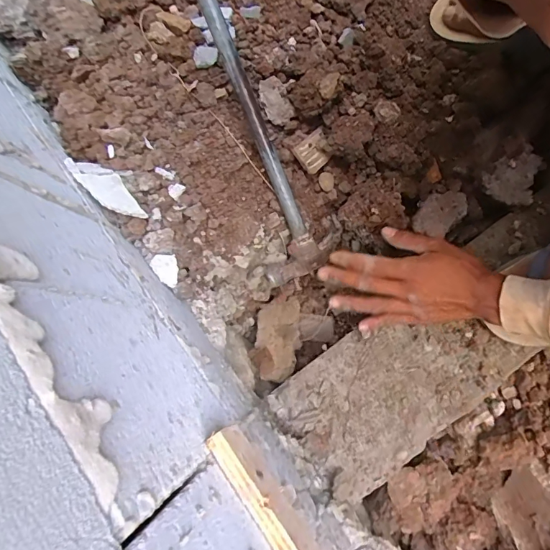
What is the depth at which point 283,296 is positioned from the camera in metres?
0.587

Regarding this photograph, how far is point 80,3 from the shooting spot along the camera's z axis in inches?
21.29

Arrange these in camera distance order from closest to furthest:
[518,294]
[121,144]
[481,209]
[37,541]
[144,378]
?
1. [37,541]
2. [144,378]
3. [518,294]
4. [121,144]
5. [481,209]

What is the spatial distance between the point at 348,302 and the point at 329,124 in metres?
0.221

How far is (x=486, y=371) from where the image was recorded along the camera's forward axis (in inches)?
19.34

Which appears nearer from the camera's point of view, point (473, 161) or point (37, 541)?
point (37, 541)

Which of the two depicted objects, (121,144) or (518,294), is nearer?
(518,294)

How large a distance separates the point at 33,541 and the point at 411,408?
16.44 inches

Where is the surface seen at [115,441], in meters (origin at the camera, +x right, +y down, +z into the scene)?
(-0.072, 0.075, 0.227)

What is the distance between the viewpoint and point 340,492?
18.89 inches

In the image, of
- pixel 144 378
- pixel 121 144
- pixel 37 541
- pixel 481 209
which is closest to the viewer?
pixel 37 541

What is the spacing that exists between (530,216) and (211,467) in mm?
468

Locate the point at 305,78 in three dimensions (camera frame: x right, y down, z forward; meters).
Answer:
(0.040, -0.243, 0.492)

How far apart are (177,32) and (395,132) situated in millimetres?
296

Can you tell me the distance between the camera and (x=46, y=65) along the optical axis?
51.1 centimetres

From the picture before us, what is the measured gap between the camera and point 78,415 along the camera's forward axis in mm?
211

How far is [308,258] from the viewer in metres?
0.537

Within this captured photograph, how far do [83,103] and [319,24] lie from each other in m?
0.305

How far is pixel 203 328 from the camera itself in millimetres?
503

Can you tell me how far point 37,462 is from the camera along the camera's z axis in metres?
0.179

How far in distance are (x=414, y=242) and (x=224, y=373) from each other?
9.58 inches

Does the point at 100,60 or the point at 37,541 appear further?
the point at 100,60

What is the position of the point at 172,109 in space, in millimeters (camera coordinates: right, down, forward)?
(-113, -194, 490)
